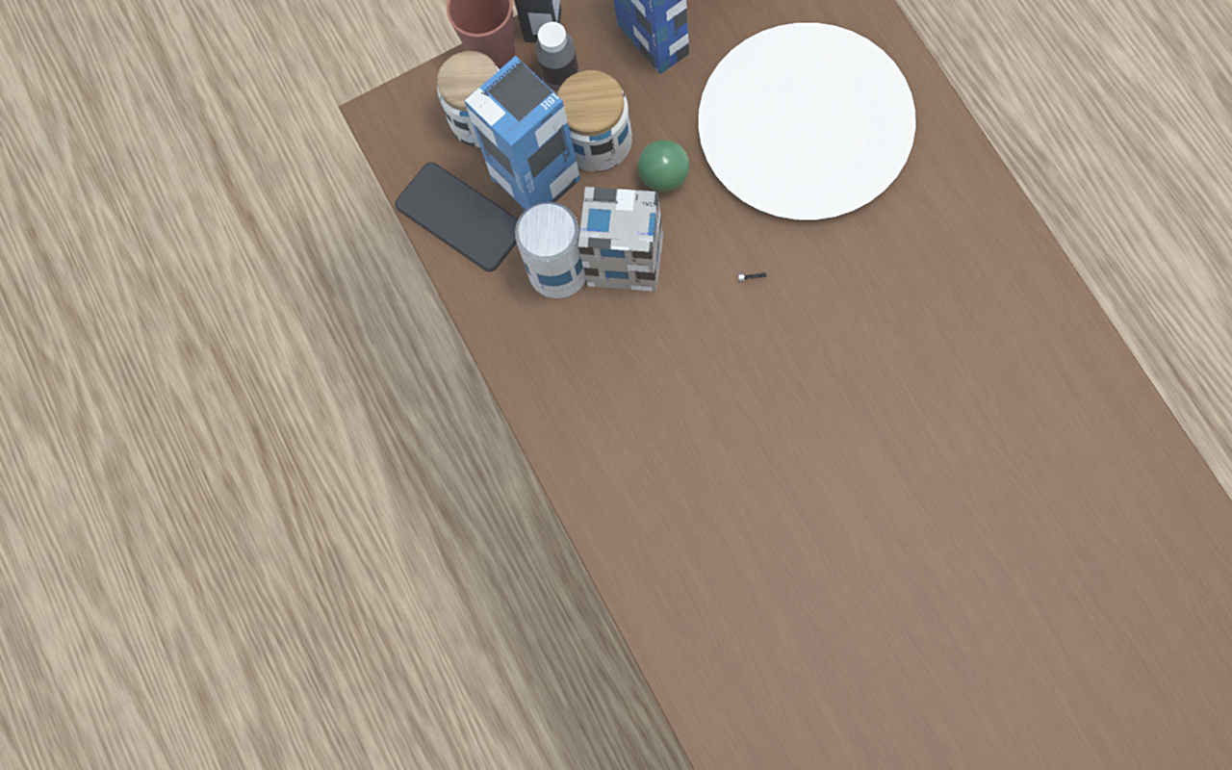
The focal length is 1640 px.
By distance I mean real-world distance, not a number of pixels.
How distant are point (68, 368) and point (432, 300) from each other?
560mm

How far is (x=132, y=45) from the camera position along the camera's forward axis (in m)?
2.626

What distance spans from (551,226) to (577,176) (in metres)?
0.149

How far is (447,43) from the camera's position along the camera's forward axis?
2.587 metres

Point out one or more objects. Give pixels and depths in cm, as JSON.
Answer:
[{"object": "can", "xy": [551, 249], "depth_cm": 168.2}, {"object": "box", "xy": [524, 136], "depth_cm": 164.1}]

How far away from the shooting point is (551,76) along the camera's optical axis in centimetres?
183.6

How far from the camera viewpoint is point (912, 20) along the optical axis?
100.04 inches

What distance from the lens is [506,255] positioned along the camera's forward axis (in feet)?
5.947

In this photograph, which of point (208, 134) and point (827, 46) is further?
point (208, 134)

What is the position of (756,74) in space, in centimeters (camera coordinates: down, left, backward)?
(-35.0, -15.8, -184.8)

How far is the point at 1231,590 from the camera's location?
5.433 feet

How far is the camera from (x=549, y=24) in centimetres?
178.9

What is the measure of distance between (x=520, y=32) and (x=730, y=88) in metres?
0.255

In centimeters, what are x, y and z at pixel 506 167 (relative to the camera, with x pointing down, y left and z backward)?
(-22.9, 11.5, -173.1)

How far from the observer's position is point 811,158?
5.966 ft

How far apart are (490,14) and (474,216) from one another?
0.234 metres

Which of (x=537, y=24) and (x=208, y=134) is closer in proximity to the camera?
(x=537, y=24)
